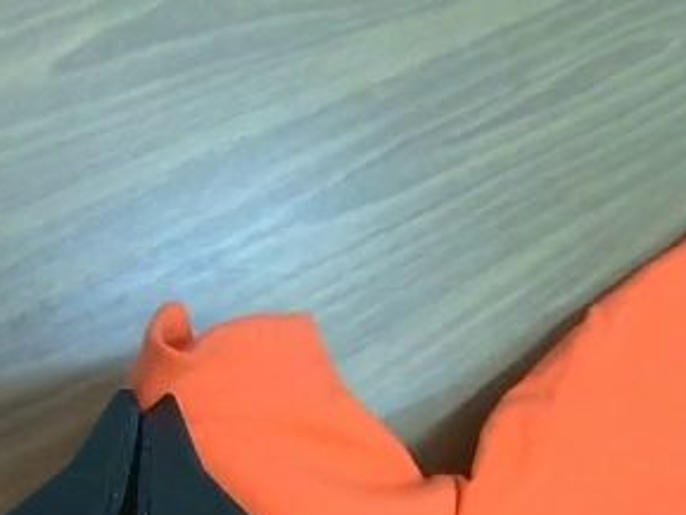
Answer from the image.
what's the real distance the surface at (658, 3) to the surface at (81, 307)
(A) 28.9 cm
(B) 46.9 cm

A

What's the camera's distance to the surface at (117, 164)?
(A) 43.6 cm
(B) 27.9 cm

B

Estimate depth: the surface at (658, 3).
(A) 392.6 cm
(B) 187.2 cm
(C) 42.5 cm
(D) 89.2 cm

C

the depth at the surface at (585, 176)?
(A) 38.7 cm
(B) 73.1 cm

A

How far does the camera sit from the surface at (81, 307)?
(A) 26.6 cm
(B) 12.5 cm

A

